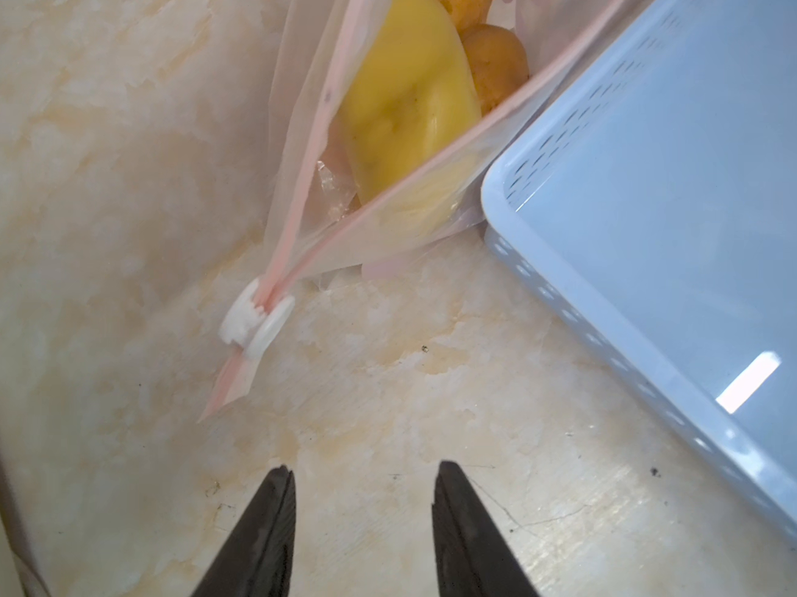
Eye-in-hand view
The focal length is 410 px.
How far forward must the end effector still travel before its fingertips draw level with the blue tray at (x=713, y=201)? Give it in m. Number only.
0.150
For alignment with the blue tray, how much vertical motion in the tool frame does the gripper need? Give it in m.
up by 0.013
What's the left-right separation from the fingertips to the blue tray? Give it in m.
right by 0.194
